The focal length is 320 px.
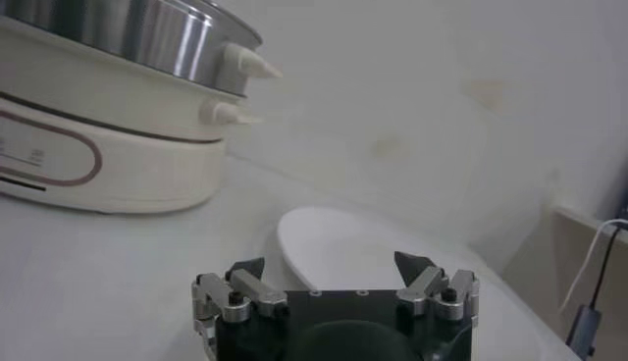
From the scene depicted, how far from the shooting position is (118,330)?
0.660 ft

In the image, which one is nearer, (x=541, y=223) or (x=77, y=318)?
(x=77, y=318)

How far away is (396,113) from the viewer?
0.690 metres

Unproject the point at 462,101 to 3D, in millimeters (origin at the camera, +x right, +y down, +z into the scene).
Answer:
(307, -178, 676)

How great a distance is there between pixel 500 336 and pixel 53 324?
0.382 meters

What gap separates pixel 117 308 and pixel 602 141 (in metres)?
0.882

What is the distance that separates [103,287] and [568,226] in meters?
0.825

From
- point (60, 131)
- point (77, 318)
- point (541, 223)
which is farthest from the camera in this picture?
point (541, 223)

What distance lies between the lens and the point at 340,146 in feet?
2.336

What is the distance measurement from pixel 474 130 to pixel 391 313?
2.100 ft

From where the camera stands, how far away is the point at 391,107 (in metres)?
0.689

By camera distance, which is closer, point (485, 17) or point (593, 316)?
point (593, 316)

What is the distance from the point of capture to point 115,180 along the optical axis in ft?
0.997

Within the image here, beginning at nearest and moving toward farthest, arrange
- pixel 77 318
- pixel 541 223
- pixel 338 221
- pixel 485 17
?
pixel 77 318
pixel 338 221
pixel 485 17
pixel 541 223

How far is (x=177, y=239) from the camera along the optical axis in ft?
1.062

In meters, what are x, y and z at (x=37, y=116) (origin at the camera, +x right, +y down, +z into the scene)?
(-0.236, -0.059, 0.270)

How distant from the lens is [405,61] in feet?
2.195

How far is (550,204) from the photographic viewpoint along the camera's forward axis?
703 mm

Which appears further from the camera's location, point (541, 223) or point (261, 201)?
point (541, 223)

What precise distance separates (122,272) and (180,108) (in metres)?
0.157

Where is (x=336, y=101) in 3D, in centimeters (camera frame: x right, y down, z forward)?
(4.2, -18.2, 69.5)

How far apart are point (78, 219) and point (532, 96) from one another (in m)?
0.793

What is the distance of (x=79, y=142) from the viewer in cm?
28.1
